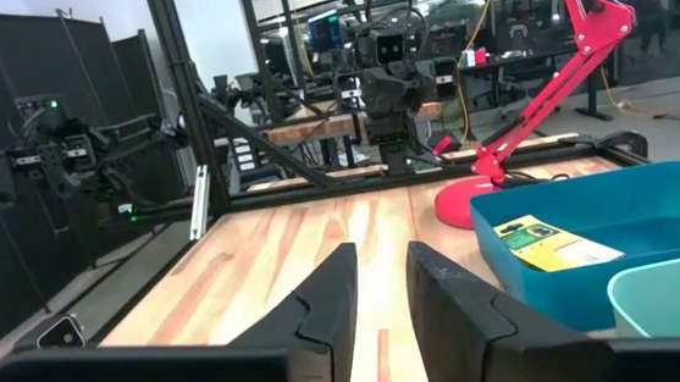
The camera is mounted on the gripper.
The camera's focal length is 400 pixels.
viewer distance to the surface at <414, 81>: 58.1 centimeters.
the surface at <92, 86> z-depth: 296.4 centimeters.
lens-to-surface at <615, 309> distance: 22.7 centimeters.
